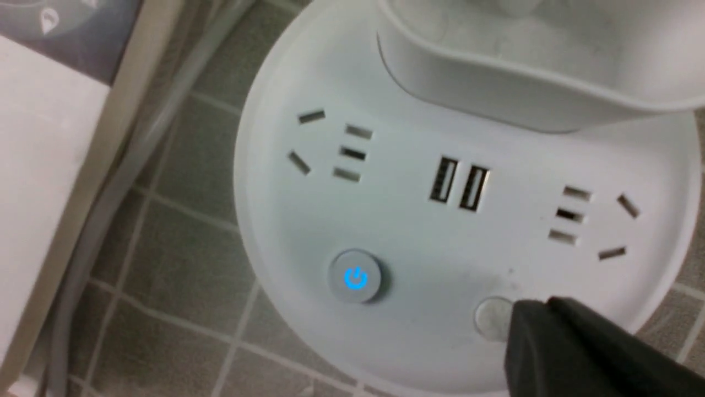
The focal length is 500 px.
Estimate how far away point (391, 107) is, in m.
0.149
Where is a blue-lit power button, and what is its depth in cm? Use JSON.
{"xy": [354, 277], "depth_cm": 15.3}
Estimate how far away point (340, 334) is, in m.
0.157
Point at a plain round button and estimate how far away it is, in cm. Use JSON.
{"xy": [493, 317], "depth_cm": 15.2}
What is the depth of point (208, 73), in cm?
17.9
